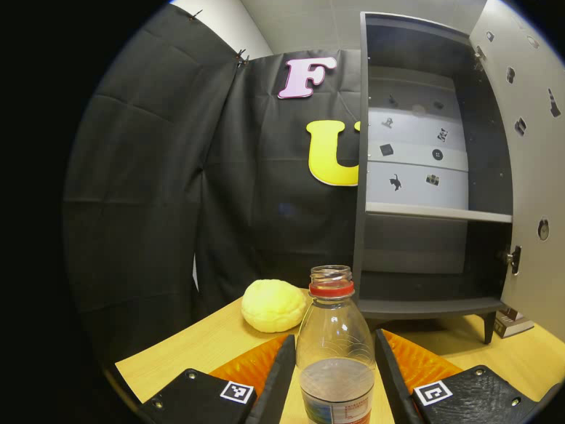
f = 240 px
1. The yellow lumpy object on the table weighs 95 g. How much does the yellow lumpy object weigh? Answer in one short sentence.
The yellow lumpy object weighs 95 g.
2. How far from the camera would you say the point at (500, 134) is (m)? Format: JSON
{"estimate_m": 0.344}
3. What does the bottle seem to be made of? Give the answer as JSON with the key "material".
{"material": "clear plastic"}
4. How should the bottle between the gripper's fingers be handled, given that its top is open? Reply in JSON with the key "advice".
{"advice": "Keep it upright and grip it gently so that it isn't crushed and nothing inside spills."}
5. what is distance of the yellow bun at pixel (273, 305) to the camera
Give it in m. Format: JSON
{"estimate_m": 0.500}
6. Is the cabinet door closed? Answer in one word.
No
